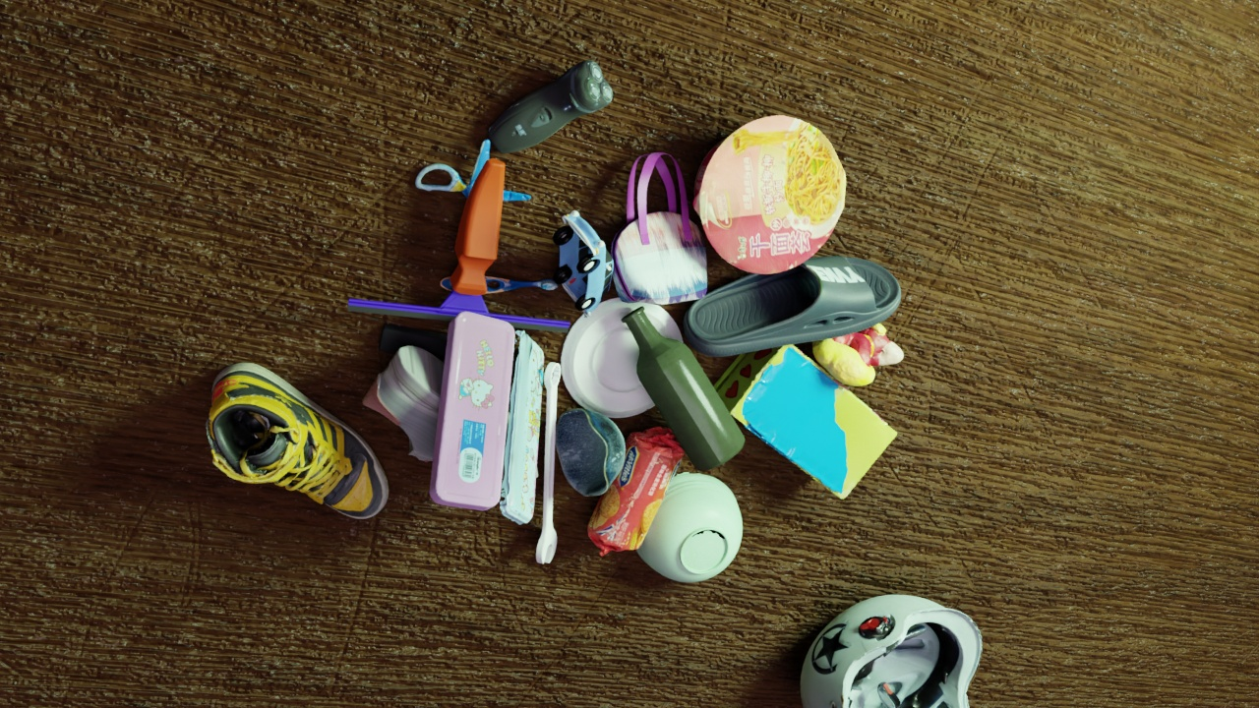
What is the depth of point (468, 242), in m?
0.951
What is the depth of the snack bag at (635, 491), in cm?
113.1
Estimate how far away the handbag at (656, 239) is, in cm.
103.8
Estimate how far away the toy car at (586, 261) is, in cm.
99.1
